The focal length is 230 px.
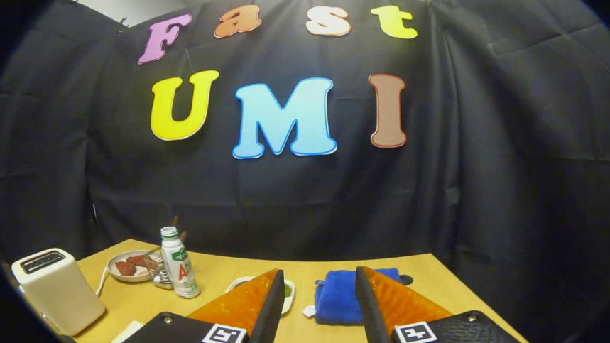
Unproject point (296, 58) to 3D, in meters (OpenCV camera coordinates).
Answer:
(-0.039, -0.479, 0.768)

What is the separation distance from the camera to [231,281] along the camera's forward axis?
0.518 meters

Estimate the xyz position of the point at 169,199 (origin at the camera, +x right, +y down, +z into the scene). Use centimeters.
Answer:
(-52.4, 11.6, 78.2)

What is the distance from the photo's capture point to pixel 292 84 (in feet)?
2.512

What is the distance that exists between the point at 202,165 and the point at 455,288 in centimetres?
88.3

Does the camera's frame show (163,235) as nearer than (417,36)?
Yes

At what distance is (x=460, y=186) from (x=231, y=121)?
2.866ft

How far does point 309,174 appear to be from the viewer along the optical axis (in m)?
0.762

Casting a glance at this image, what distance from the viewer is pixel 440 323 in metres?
0.058

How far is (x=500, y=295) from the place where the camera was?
17.93 inches

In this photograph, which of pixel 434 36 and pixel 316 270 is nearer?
pixel 316 270

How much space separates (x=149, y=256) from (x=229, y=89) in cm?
68.5

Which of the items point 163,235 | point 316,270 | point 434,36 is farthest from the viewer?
point 434,36

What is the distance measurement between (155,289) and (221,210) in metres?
0.402

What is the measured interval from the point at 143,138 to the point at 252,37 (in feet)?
2.112

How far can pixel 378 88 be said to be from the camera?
0.748 metres

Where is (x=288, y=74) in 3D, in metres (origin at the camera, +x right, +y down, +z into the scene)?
(-0.064, -0.400, 0.767)

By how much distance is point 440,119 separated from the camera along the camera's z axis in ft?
2.363

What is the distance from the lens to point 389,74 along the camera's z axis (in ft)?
2.464

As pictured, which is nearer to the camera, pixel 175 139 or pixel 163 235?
pixel 163 235

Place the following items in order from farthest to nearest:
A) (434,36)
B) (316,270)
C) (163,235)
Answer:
(434,36)
(316,270)
(163,235)

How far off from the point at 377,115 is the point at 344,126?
0.126m

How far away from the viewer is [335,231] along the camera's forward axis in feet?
2.509
